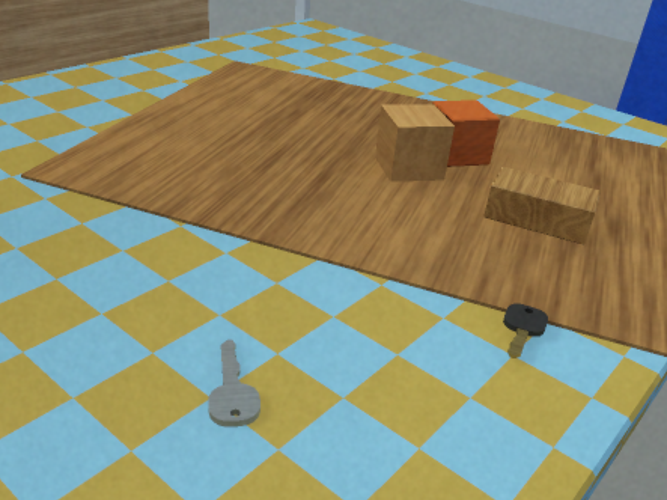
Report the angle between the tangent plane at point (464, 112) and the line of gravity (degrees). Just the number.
89
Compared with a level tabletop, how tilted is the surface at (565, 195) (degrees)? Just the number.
1
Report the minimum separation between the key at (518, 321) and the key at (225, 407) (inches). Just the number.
4.5
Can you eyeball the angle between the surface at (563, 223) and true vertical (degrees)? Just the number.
0
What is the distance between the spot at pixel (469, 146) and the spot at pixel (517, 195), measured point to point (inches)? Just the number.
3.1
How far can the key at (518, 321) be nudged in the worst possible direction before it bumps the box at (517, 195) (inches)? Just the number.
3.2
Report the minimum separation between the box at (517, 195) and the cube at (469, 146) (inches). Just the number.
1.8
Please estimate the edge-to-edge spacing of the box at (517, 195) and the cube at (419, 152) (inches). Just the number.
1.4
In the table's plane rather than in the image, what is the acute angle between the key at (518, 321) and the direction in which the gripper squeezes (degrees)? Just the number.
66
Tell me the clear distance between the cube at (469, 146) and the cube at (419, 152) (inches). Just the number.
0.2
